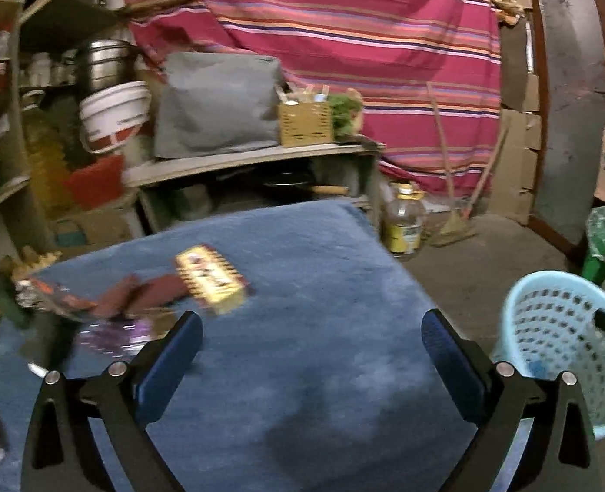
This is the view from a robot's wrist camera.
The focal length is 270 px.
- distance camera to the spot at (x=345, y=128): 85.3 centimetres.
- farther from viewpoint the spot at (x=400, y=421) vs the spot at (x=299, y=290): The spot at (x=299, y=290).
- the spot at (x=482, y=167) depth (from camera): 126.4 centimetres.
